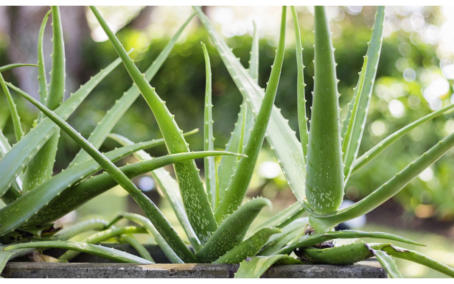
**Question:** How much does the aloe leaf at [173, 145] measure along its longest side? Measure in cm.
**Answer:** 49.8 centimetres

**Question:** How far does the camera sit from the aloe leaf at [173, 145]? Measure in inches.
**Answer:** 45.3 inches

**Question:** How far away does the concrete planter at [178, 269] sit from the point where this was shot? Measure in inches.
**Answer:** 43.3 inches

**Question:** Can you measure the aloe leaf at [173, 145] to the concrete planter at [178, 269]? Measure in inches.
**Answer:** 9.2 inches

